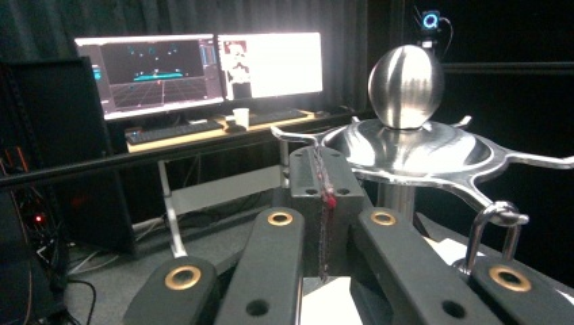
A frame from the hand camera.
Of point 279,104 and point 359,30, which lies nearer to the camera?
point 279,104
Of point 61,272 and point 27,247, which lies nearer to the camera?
point 27,247
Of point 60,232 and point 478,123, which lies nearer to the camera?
point 478,123
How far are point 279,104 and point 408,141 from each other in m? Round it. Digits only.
1.8
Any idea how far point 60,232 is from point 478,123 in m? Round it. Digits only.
2.3
